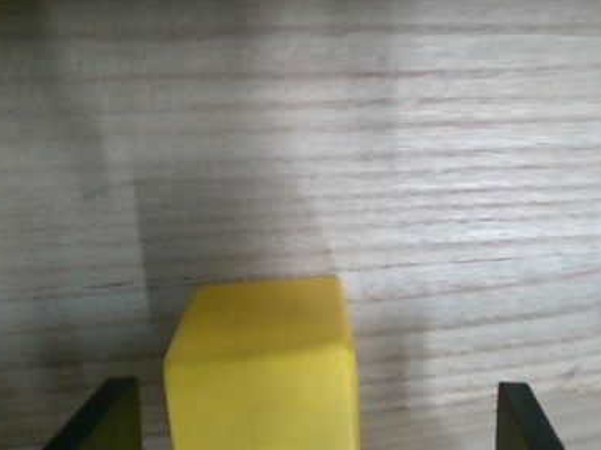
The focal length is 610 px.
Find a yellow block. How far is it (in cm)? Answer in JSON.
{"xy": [260, 362], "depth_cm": 15.2}
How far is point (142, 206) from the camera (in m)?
0.189
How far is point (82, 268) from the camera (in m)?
0.191
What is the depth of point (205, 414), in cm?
15.1
